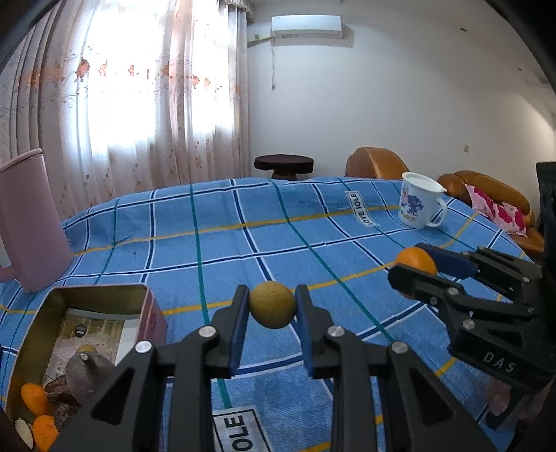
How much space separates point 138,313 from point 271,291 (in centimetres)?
16.4

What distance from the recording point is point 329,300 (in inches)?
8.37

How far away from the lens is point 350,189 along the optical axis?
412 millimetres

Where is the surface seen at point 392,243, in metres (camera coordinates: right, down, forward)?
(0.199, 0.009, 0.311)

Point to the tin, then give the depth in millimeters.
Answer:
(148, 314), 143 millimeters

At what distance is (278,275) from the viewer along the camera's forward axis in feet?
0.81

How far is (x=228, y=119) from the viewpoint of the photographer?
1.82 meters

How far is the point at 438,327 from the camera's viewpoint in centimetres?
16.0

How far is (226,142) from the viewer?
190.0 cm

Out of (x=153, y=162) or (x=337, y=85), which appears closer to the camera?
(x=153, y=162)

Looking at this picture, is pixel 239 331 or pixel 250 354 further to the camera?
pixel 250 354

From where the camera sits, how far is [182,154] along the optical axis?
1299mm

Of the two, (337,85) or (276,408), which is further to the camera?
(337,85)

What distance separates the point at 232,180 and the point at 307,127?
218.9cm

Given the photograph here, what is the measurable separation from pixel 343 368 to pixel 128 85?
1370 mm

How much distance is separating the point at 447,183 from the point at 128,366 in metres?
2.77

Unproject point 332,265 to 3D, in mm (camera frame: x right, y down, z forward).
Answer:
(78, 36, 266)

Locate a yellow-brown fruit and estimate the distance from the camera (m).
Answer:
(273,304), 0.103 m

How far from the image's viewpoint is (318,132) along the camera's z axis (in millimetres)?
2177
